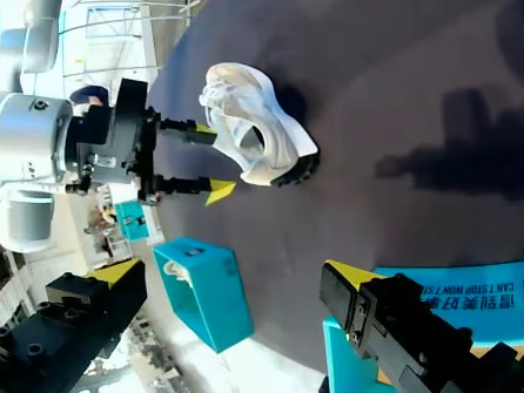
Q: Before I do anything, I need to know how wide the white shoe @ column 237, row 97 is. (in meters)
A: 0.133 m
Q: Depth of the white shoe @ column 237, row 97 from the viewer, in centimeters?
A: 39.0 cm
